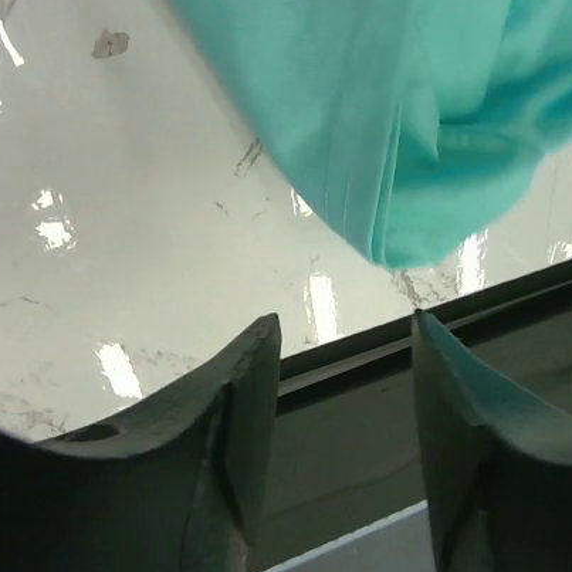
> what depth is the teal cloth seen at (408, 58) at
Answer in mm. Digits only.
176
> does the gripper need to shift left to line up with the teal cloth
True or false?
false
